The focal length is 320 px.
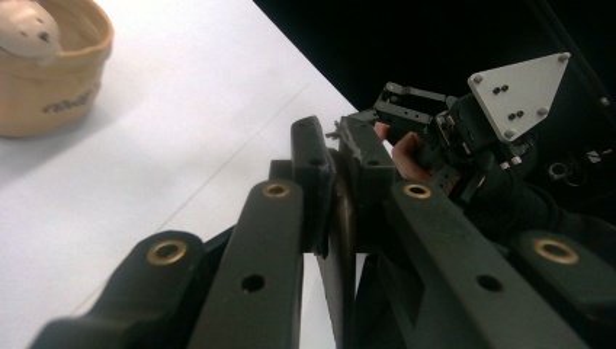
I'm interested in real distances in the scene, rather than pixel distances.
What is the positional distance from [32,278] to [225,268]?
0.200 meters

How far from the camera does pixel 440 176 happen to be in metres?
0.268

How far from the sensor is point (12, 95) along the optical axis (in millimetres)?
185

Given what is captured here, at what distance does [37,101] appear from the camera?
0.194 meters

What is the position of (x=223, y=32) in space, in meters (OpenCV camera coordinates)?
(-0.117, -0.195, 0.430)

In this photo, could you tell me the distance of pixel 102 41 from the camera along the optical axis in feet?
0.671

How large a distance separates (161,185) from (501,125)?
0.274m

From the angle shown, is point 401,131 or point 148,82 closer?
point 401,131

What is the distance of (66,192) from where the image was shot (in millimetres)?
218

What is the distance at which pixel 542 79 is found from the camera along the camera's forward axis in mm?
232

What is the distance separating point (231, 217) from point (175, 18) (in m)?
0.263

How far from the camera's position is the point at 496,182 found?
0.324 m

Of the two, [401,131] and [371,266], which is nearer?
[401,131]

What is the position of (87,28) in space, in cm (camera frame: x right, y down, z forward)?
(-15.7, -10.4, 22.3)

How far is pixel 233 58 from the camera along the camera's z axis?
1.374 feet

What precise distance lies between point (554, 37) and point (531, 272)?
4.191ft

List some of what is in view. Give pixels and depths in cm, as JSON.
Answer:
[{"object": "comb", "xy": [342, 218], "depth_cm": 8.9}, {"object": "cup", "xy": [51, 74], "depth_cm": 18.4}]

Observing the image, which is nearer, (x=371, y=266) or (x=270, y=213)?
(x=270, y=213)
